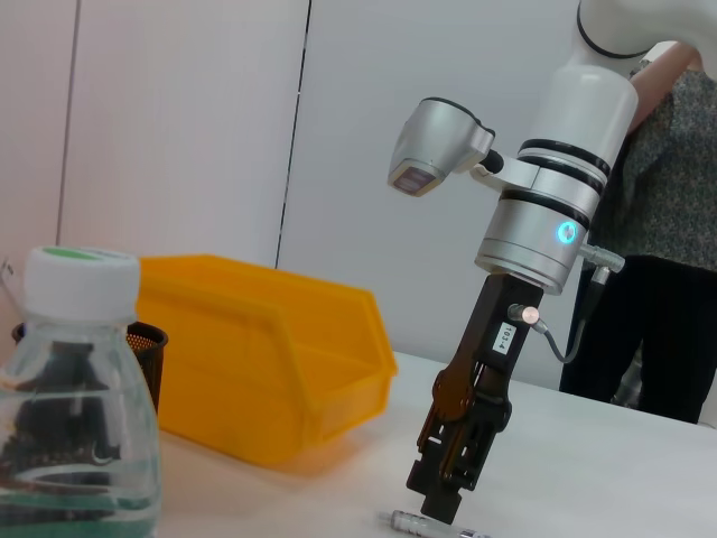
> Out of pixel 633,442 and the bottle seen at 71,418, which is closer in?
bottle seen at 71,418
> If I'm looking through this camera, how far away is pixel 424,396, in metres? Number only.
0.715
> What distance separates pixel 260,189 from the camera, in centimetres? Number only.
89.1
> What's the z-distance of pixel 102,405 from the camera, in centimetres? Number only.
20.5
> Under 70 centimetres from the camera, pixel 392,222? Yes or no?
No.
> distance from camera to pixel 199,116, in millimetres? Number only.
746
